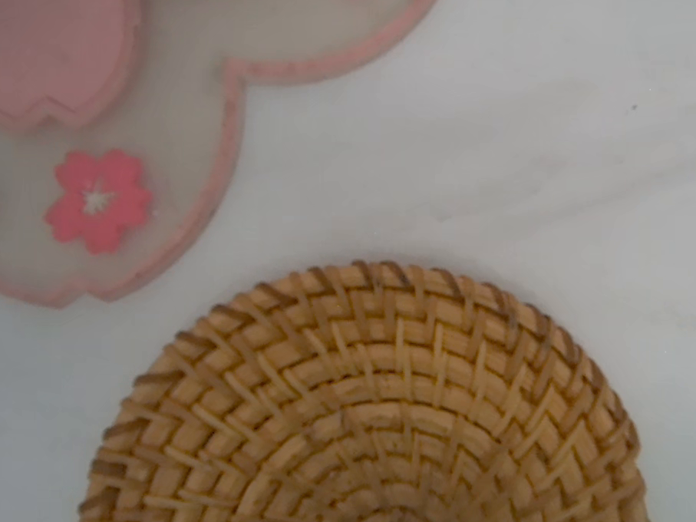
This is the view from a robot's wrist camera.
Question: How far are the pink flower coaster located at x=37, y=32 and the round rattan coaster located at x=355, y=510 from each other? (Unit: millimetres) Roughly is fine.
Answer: About 99 mm.

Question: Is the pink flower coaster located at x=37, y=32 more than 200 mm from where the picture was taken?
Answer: No.

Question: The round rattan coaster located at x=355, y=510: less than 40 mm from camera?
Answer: No.

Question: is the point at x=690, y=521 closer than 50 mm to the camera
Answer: No.

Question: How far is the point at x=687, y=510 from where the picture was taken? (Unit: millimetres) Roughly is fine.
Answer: About 91 mm.

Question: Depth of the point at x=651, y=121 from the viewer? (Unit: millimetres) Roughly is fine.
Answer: About 98 mm.

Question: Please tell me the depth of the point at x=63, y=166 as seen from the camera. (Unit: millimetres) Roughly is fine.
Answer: About 109 mm.

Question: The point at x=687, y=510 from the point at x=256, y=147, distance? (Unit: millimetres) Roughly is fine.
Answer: About 110 mm.

